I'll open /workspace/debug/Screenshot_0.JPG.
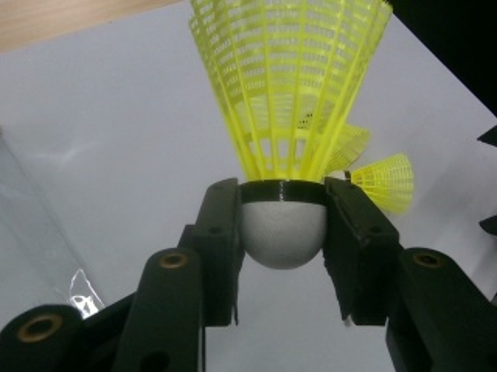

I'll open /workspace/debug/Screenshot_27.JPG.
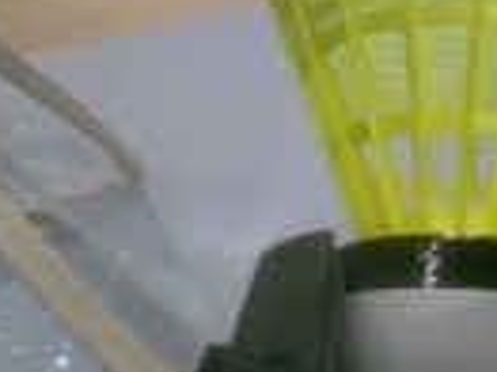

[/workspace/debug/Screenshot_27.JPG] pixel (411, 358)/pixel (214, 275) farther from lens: Pixel (214, 275)
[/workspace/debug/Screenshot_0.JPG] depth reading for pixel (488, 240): 40 cm
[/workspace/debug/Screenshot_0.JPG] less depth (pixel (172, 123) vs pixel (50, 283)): Pixel (50, 283)
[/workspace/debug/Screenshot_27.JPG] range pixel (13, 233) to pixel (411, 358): 9 cm
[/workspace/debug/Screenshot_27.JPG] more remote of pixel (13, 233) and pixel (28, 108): Pixel (28, 108)
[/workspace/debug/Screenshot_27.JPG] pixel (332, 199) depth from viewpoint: 39 cm
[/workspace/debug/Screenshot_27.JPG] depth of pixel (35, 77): 30 cm
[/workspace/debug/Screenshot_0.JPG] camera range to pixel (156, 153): 33 cm
